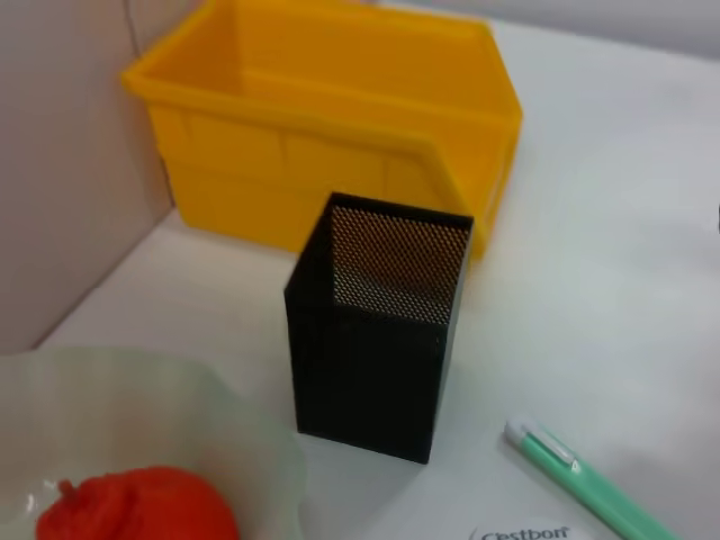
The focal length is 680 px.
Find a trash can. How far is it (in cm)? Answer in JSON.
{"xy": [336, 125], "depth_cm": 36.6}
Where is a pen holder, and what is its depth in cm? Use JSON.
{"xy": [378, 338], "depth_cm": 29.4}
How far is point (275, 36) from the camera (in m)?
0.491
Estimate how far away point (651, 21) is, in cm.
70.6
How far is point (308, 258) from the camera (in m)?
0.312
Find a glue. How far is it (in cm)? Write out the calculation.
Pixel: (586, 484)
Endpoints: (576, 499), (598, 472)
Span in the image = sqrt((598 - 576)^2 + (499 - 472)^2) = 35 px
True span: about 1.7 cm
Depth = focal length * true span / span in the image = 680 * 1.7 / 35 = 33.0 cm
